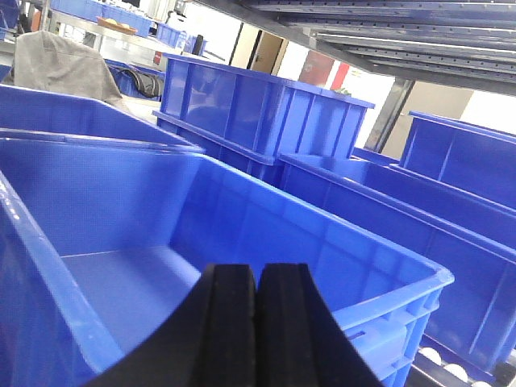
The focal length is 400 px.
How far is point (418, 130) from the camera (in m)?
1.024
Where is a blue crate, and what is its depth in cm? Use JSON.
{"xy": [108, 241], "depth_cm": 56.6}
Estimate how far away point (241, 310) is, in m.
0.090
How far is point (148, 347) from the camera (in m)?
0.076
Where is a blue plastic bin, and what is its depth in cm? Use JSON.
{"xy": [269, 114], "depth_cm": 78.0}
